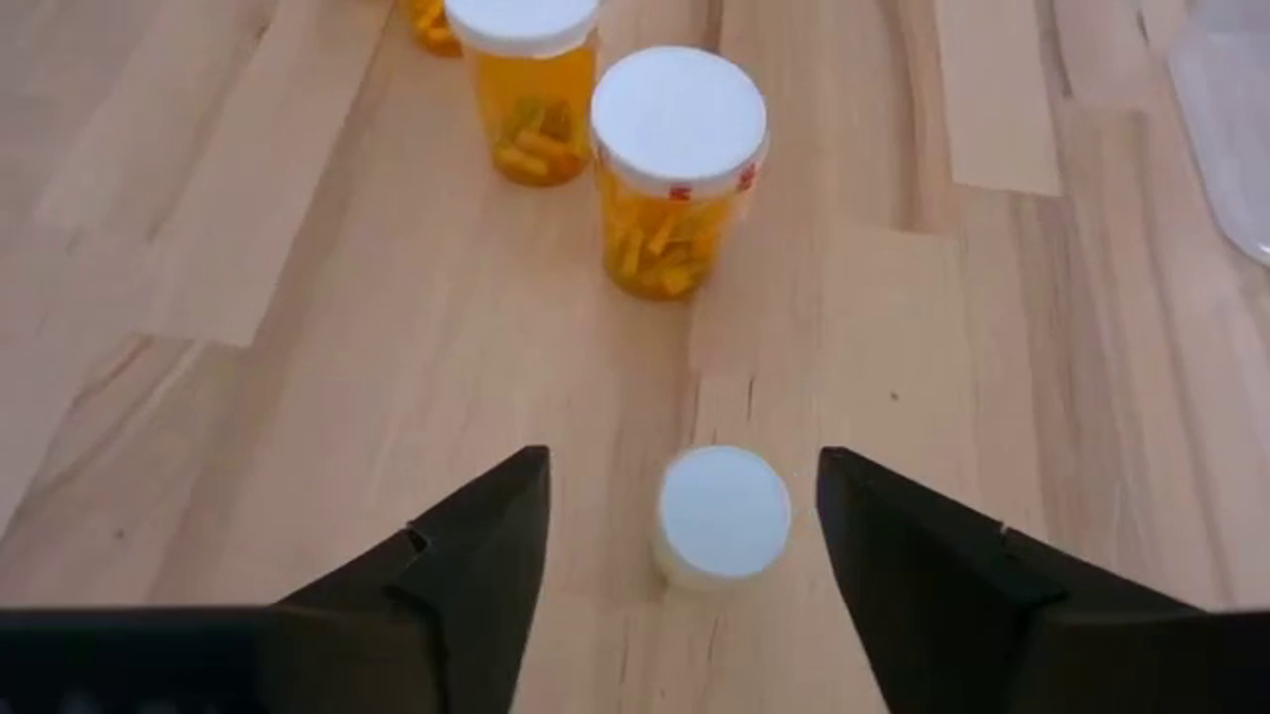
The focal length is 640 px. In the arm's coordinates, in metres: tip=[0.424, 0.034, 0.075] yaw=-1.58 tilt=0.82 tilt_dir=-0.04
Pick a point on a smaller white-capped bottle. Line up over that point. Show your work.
Smaller white-capped bottle: pixel (725, 514)
Where the gripper would land: (680, 501)
Error right in the picture ≈ 0.009 m
Error up in the picture ≈ -0.002 m
Picture right, in the arm's axes = (cos(yaw), sin(yaw)) = (cos(-1.58), sin(-1.58)) = (-0.009, -1.000)
Picture up, in the arm's axes = (-sin(yaw), cos(yaw)) = (1.000, -0.009)
Move = error right × picture right + error up × picture up = 0.009 × (-0.009, -1.000) + (-0.002) × (1.000, -0.009) = (-0.002, -0.009) m
Goal = tip + move = (0.424, 0.034) + (-0.002, -0.009) = (0.422, 0.025) m
Length of the move = √((-0.002)² + (-0.009)²) = 0.009 m
Lined up before the move (within 0.02 m)? 0.009 < 0.02, so yes
